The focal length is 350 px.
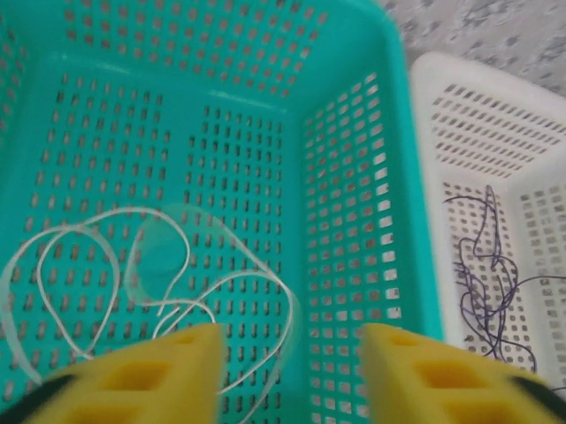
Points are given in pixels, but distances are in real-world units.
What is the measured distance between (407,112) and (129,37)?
19.6 cm

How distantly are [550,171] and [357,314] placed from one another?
29.8 centimetres

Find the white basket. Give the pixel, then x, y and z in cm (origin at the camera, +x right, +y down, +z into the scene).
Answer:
(425, 133), at (8.8, -5.0, 22.0)

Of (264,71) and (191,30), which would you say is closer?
(191,30)

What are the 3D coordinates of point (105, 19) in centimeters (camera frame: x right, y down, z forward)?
(-12.0, -12.8, 22.7)

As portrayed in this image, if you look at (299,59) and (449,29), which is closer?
(299,59)

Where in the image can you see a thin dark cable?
(494, 258)

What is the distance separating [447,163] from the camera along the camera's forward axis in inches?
13.93

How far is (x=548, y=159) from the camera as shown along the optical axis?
1.175 feet

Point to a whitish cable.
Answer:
(180,303)

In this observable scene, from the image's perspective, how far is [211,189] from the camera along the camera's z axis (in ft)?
0.845

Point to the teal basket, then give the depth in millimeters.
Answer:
(353, 177), 238 millimeters

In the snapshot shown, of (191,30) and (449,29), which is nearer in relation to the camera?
(191,30)

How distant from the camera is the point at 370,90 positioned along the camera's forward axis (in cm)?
24.0

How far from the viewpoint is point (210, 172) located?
26.1 cm

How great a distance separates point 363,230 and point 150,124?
0.171m

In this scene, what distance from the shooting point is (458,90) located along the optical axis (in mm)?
276

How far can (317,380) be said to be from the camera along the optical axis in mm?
232

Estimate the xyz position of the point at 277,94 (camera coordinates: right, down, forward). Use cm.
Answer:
(-0.8, -10.0, 29.3)

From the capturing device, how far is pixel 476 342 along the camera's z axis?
312 millimetres

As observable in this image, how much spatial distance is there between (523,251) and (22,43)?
475 millimetres
